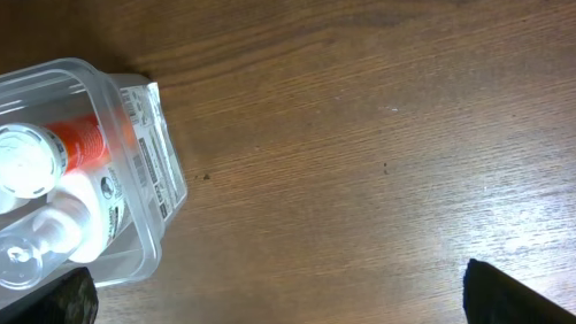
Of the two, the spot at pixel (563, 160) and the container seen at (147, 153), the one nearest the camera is the container seen at (147, 153).
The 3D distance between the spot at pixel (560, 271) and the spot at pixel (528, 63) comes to 0.167 metres.
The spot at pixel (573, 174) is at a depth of 0.286 metres.
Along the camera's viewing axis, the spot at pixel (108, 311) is 0.346 metres out.
